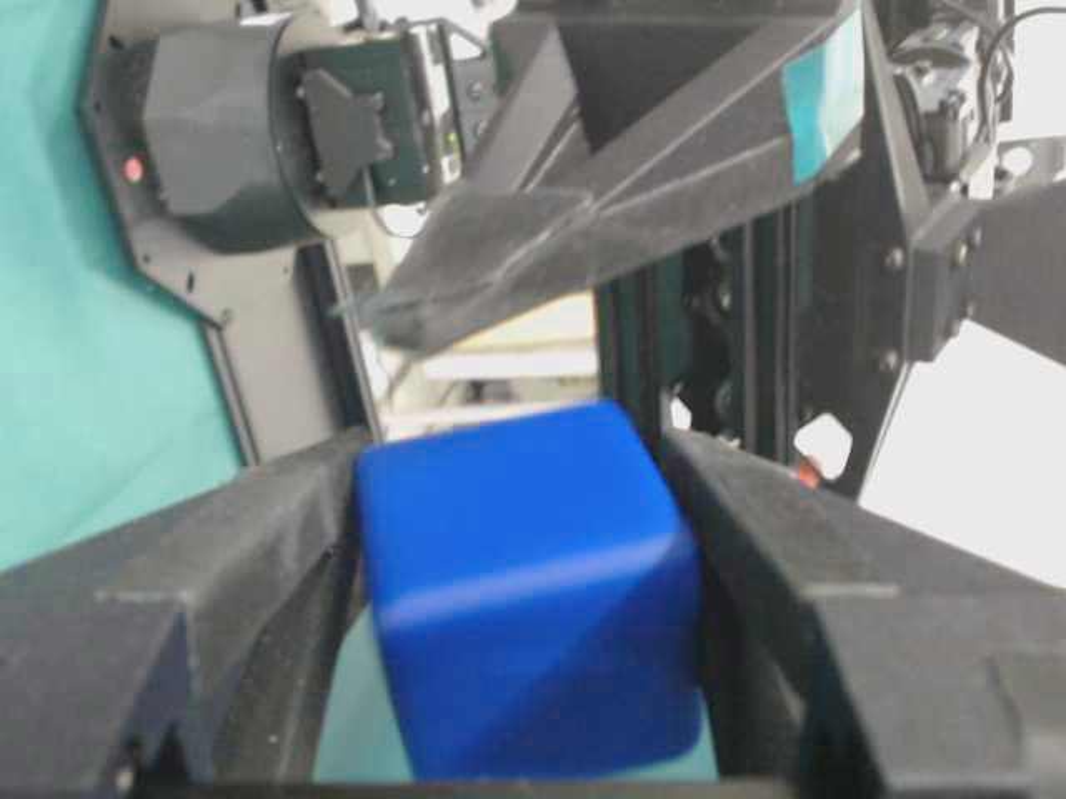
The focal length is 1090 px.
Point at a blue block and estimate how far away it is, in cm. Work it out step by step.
Pixel: (535, 570)
Edges: (378, 633), (697, 570)
Size in pixels = sqrt((697 - 378)^2 + (633 - 570)^2) = 325 px
Real size ≈ 3.8 cm
Distance from the camera = focal length * real size / size in pixels = 1090 * 3.8 / 325 = 12.7 cm
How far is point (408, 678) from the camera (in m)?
0.127
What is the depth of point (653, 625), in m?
0.132
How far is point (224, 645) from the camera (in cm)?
10.1
